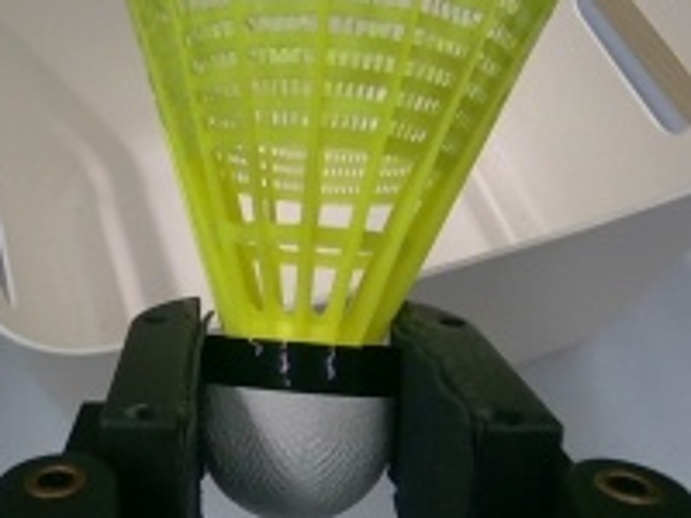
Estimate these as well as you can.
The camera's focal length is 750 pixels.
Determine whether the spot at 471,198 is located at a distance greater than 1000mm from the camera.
No
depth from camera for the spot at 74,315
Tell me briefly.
About 317mm from the camera.
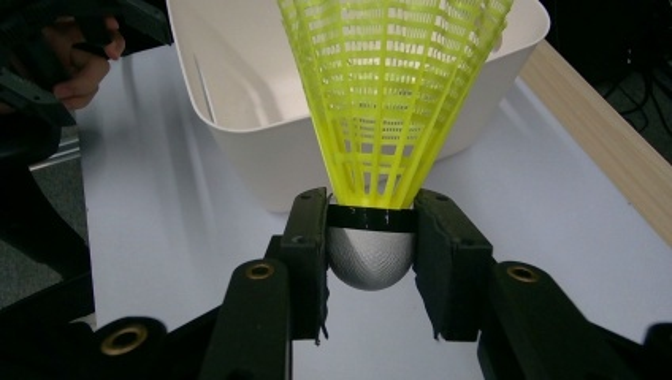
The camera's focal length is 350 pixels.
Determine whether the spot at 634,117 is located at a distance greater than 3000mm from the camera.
No
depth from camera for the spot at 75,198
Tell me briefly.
About 1066mm from the camera.
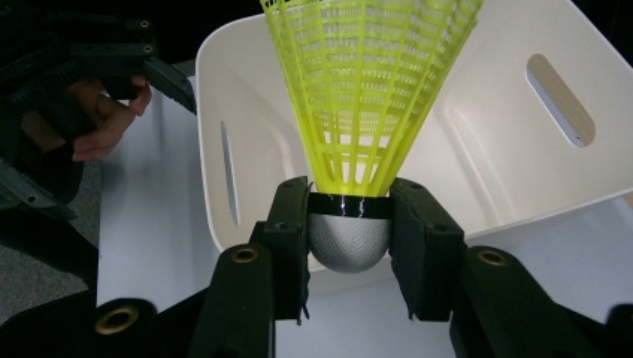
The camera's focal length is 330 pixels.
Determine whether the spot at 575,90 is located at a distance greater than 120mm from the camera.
Yes
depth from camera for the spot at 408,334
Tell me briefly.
About 270mm from the camera.
